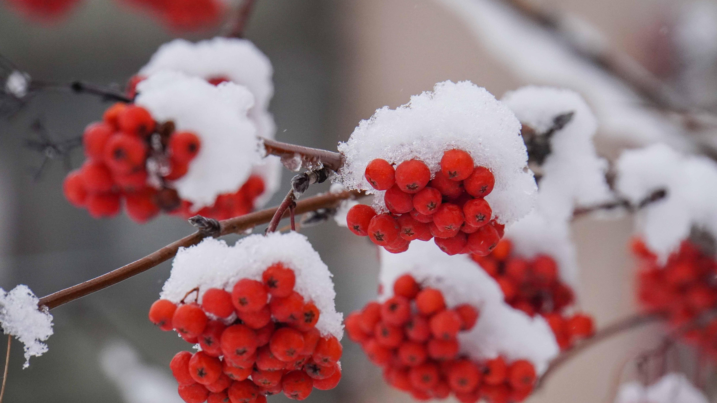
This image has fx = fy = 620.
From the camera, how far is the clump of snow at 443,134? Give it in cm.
Maybe 17.5 centimetres.

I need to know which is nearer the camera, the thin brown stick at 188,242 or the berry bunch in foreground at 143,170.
The berry bunch in foreground, it seems.

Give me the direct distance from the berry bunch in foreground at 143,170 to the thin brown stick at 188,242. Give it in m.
I'd say 0.040 metres.

